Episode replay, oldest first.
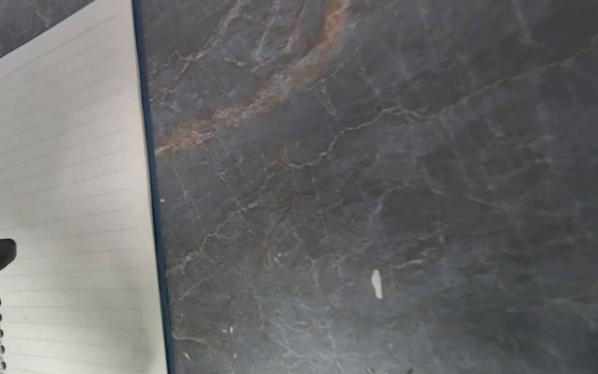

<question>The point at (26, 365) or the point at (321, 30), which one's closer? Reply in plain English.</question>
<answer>That's the point at (321, 30).</answer>
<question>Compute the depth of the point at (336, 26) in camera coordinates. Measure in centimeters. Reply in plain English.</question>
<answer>That's 13.6 centimeters.</answer>
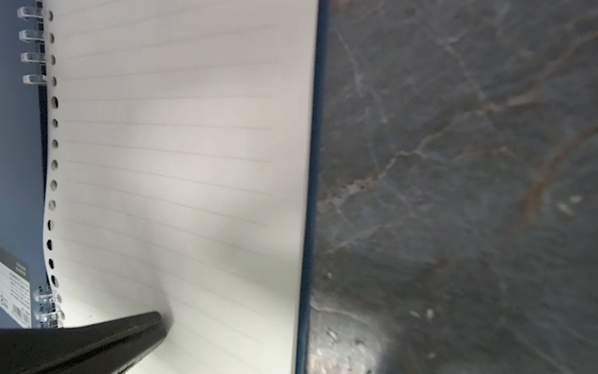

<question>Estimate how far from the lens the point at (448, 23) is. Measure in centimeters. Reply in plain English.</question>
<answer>The point at (448, 23) sits about 9.1 centimeters away.</answer>
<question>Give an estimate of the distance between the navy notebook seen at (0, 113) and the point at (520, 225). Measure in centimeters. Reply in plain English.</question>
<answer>My estimate is 26.5 centimeters.</answer>
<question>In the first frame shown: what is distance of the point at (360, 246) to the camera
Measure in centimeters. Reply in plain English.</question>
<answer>The depth is 13.3 centimeters.</answer>
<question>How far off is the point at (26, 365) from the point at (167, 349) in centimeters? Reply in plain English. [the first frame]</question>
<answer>Just about 12.0 centimeters.</answer>
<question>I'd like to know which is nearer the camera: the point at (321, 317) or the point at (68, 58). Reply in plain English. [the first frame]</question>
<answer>The point at (321, 317), by the look of it.</answer>
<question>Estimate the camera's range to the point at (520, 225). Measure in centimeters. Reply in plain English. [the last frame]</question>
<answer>Roughly 8.9 centimeters.</answer>
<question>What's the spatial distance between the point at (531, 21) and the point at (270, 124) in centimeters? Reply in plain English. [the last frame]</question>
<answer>roughly 6.4 centimeters</answer>
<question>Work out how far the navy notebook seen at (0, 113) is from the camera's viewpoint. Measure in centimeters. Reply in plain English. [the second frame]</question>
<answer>Approximately 20.4 centimeters.</answer>
